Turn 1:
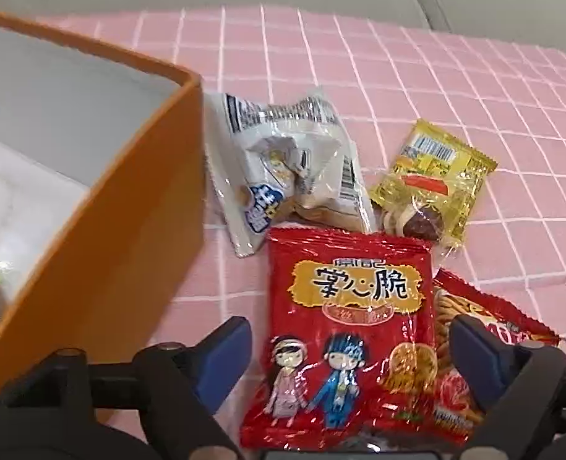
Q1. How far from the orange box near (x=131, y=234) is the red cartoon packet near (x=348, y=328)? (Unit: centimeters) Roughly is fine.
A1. around 10 cm

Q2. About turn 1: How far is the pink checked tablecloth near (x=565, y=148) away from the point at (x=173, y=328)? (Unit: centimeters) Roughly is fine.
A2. around 37 cm

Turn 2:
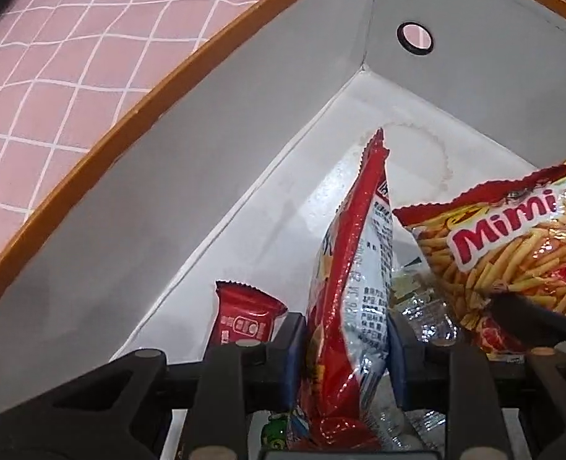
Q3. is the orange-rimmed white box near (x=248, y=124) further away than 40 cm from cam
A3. no

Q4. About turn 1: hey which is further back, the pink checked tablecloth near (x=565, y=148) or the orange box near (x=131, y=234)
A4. the pink checked tablecloth

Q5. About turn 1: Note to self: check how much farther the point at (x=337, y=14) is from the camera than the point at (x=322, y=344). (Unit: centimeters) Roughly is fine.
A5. around 26 cm

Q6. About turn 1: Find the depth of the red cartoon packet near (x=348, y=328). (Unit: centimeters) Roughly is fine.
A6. around 21 cm

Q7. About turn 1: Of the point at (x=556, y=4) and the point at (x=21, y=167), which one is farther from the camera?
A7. the point at (x=556, y=4)

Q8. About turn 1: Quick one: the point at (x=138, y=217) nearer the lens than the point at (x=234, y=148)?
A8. yes

